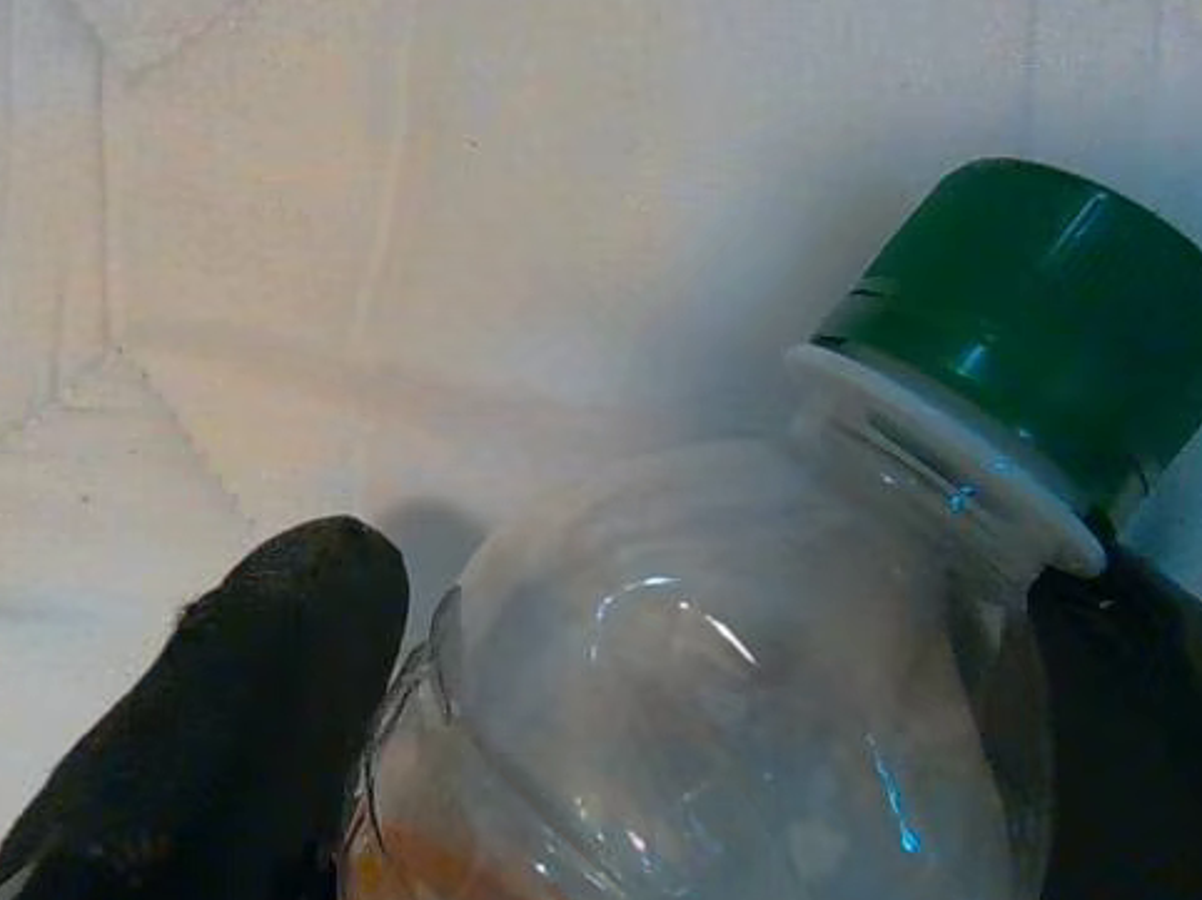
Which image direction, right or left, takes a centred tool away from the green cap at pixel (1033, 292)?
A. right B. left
B

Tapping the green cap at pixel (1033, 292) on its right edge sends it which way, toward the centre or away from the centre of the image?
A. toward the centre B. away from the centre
A

